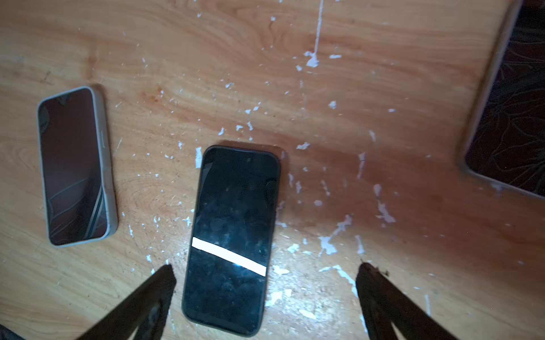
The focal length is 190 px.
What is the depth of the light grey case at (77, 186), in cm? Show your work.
Physical size ≈ 15.2 cm
Edges: (67, 90), (84, 243)
Size in the image = √((84 - 67)² + (243 - 90)²) = 154 px
Distance = focal length · physical size / size in the image = 190 · 15.2 / 154 = 18.8 cm
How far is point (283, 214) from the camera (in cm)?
17.6
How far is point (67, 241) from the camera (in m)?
0.193
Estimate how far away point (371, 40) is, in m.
0.175
